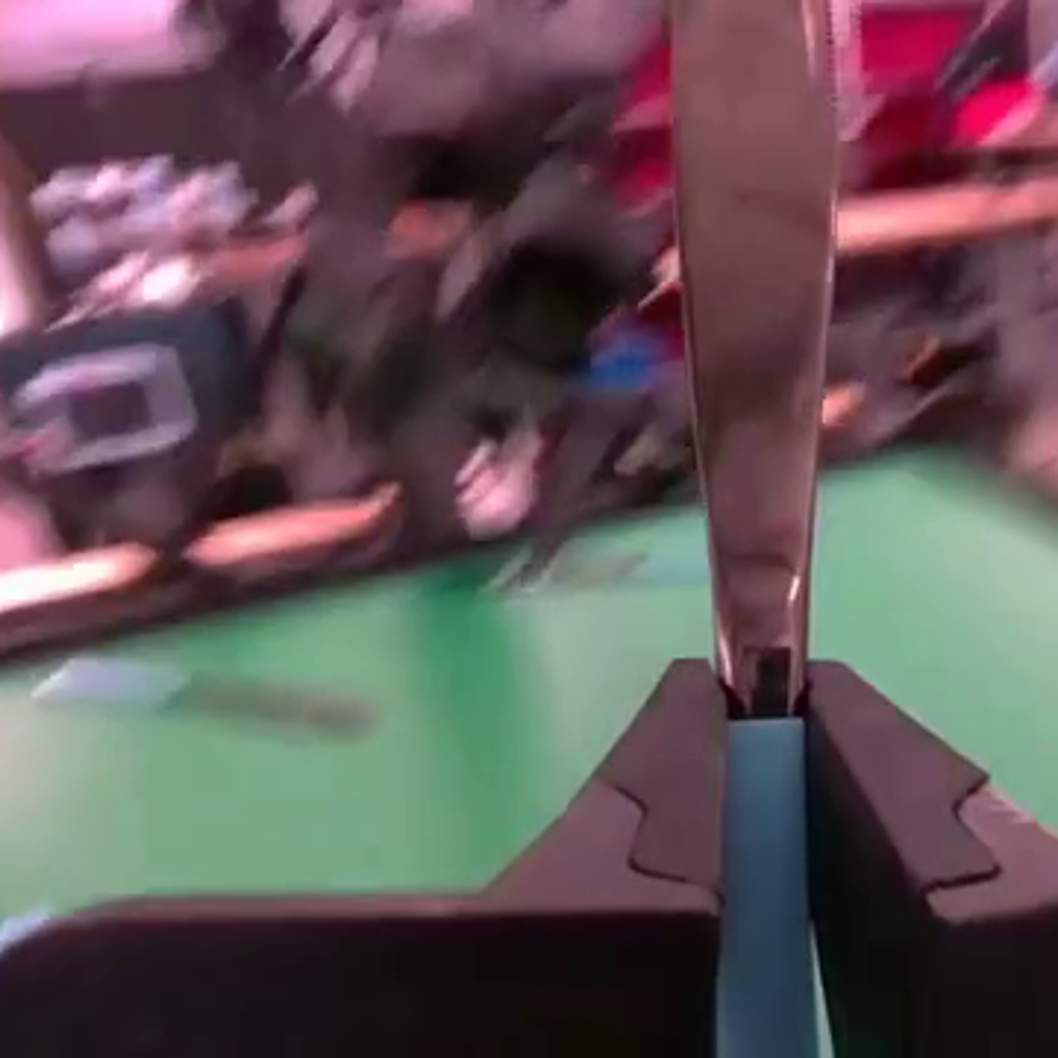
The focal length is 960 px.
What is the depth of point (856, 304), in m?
3.774
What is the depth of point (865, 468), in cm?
69.8
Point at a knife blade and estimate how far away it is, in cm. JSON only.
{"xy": [756, 69], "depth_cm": 8.3}
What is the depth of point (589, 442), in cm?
39.8
